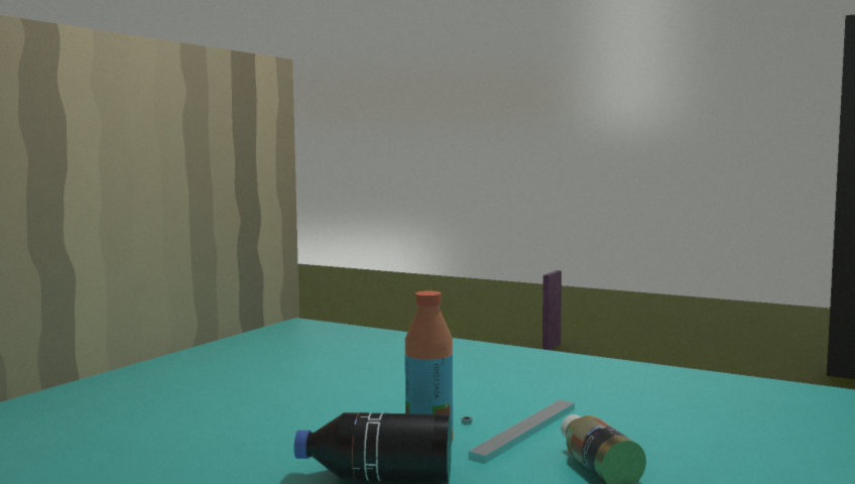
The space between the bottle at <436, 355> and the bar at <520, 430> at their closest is 4.2 cm.
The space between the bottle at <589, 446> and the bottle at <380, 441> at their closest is 12.9 cm.
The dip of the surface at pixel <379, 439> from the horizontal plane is 56 deg.
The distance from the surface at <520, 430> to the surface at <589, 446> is 14.1 cm.
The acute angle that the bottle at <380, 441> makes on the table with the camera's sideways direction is 5 deg.
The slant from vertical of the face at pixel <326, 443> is 21 deg.
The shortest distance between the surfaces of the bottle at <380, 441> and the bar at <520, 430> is 3.5 cm.
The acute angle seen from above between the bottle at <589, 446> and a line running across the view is 74 deg.
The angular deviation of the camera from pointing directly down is 83 deg.
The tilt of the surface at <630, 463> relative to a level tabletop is 90 deg.
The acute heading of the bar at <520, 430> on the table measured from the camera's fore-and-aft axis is 37 deg.
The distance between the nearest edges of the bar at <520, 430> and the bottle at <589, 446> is 5.2 cm.
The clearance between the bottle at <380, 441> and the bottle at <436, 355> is 5.1 cm.
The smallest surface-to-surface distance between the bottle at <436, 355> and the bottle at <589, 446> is 12.8 cm.
